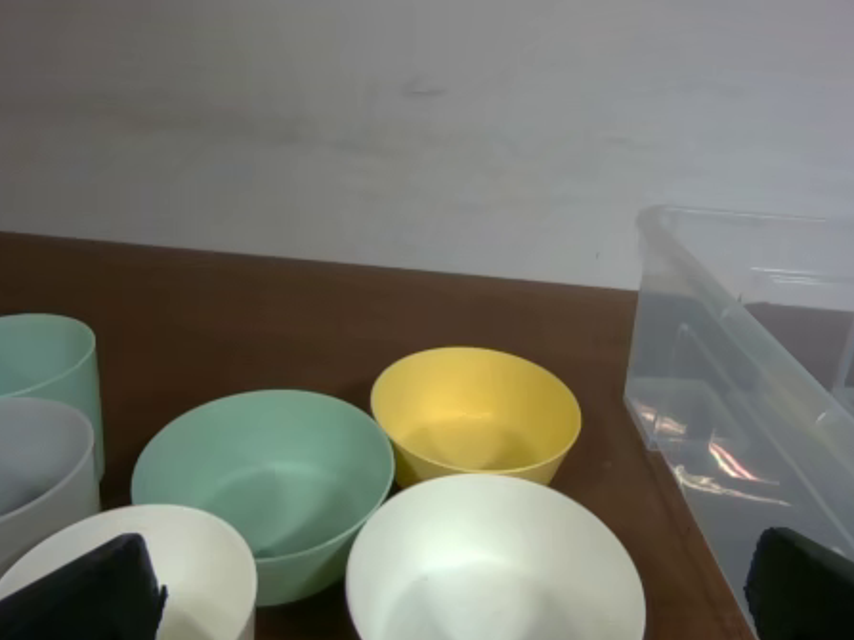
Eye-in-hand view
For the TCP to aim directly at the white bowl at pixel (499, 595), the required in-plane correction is 19 mm right and 159 mm down.
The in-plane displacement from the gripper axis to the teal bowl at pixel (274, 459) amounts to 104 mm left and 138 mm down.
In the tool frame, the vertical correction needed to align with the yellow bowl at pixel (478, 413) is 148 mm down.
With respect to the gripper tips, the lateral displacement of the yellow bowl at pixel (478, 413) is 12 mm right.
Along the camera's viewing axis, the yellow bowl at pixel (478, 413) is 409 mm out.
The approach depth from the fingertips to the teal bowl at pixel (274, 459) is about 213 mm.
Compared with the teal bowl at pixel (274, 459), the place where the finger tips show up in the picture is lower.
